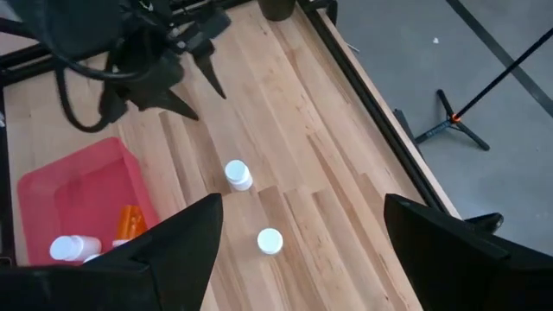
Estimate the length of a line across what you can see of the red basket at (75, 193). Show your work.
Actual size ≈ 15.2 cm
Edges: (60, 160), (94, 236)
Size in the image = √((94 - 60)² + (236 - 160)²) = 83 px
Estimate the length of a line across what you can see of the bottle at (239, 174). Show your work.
Actual size ≈ 3.6 cm
Edges: (228, 180), (248, 170)
Size in the image = √((248 - 228)² + (180 - 170)²) = 22 px
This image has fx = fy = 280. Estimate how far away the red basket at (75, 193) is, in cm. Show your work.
Distance = focal length · actual size / size in the image = 280 · 15.2 / 83 = 51.3 cm
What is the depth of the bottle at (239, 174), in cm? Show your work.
Distance = focal length · actual size / size in the image = 280 · 3.6 / 22 = 45.8 cm
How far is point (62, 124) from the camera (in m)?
0.603
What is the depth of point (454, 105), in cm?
153.8
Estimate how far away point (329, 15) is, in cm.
68.1
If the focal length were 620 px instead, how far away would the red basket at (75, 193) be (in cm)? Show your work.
Distance = focal length · actual size / size in the image = 620 · 15.2 / 83 = 113.5 cm
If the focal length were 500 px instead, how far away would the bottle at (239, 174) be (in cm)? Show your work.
Distance = focal length · actual size / size in the image = 500 · 3.6 / 22 = 81.8 cm
